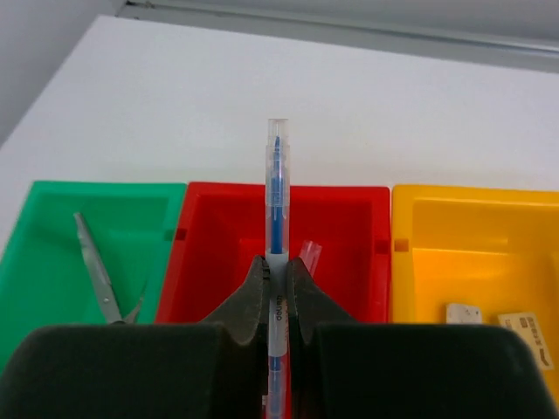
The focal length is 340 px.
1. Determine whether the point at (30,363) or the point at (25,180) is closer to the camera.
The point at (30,363) is nearer.
2. Is it the point at (117,84) or the point at (171,178) that's closer to the camera?
The point at (171,178) is closest.
3. need distance the point at (171,178) to the point at (117,84)
A rough figure will do.
The distance is about 149 mm.
